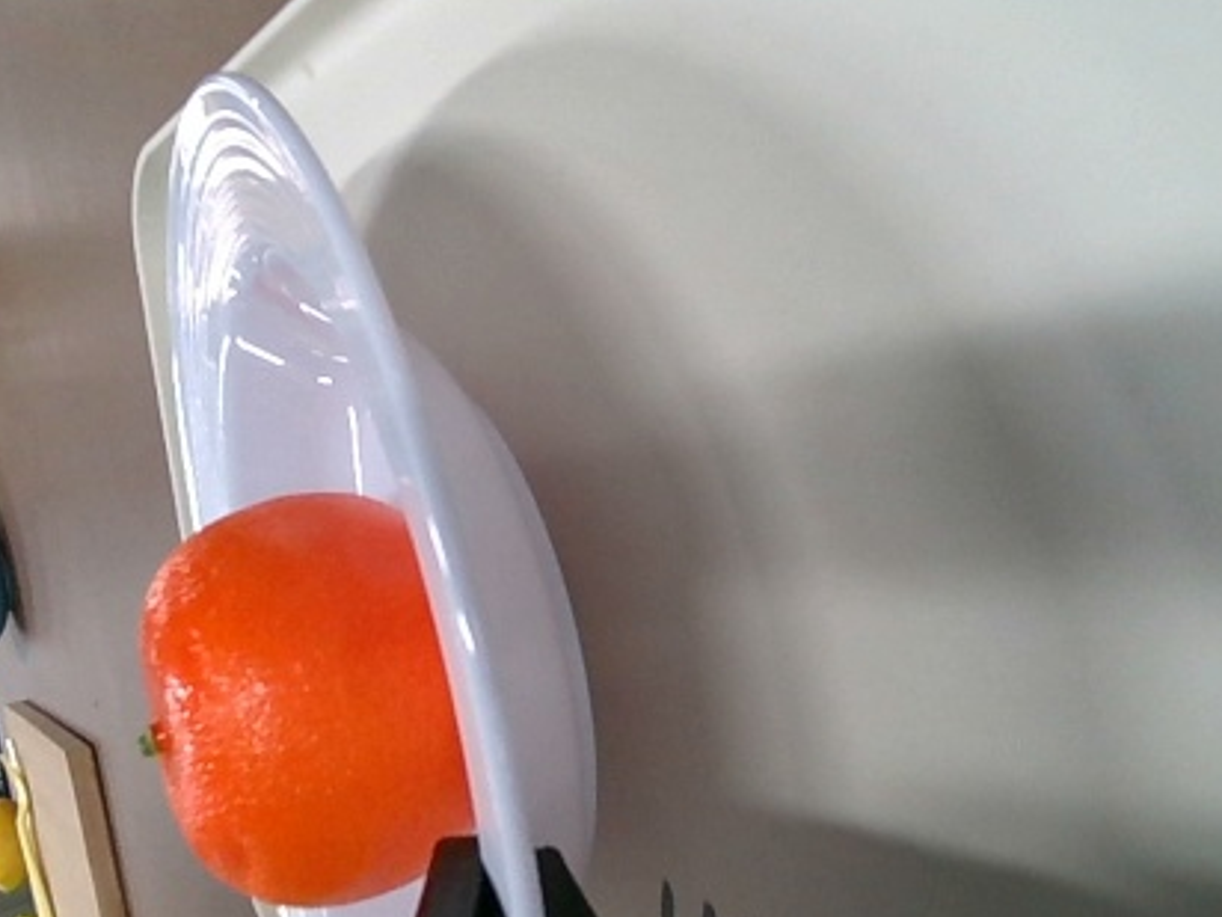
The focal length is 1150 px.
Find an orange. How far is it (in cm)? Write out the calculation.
Location: (304, 737)
Edge pixels: (250, 508), (345, 901)
Span in the image = √((345 − 250)² + (901 − 508)²) = 404 px
Actual span ≈ 6.9 cm
Distance from the camera = focal length × actual span ÷ span in the image = 1150 × 6.9 ÷ 404 = 19.6 cm
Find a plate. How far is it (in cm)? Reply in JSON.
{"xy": [304, 390], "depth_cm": 25.7}
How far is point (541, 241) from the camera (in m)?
0.204
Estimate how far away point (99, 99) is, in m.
0.456
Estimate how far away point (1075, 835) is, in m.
0.134
